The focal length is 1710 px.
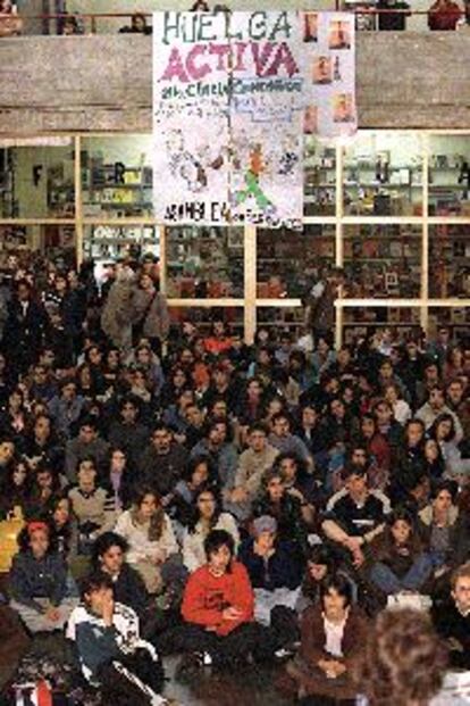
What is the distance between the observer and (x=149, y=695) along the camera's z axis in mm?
9289

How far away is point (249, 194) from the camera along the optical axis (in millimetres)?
18406

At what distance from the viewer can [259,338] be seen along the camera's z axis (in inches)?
696

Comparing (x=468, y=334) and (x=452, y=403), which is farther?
(x=468, y=334)

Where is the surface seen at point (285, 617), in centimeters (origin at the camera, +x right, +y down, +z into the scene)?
(32, 169, 1092)

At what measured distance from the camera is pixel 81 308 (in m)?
17.9

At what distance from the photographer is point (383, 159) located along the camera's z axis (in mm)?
20234

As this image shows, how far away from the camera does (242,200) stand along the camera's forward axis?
18.4 metres

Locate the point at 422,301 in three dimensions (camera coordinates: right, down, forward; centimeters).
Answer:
(222, -60, 2019)

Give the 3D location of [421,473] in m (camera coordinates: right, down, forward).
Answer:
(1.44, 0.93, 13.20)

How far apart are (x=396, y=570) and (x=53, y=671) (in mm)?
2544

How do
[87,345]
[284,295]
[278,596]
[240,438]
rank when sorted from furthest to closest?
[284,295], [87,345], [240,438], [278,596]

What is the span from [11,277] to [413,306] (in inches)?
189

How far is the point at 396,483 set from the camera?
43.0 ft

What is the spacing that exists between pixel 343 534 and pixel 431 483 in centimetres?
101

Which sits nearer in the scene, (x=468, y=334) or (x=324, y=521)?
(x=324, y=521)

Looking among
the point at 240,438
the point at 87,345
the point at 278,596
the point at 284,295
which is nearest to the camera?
the point at 278,596

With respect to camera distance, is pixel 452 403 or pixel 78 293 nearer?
pixel 452 403

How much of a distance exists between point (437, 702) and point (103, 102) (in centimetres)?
1409

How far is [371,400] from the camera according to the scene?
15.0 metres

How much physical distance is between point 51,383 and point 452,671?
30.6 feet

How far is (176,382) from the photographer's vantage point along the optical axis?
617 inches

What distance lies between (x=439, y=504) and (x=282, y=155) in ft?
23.6
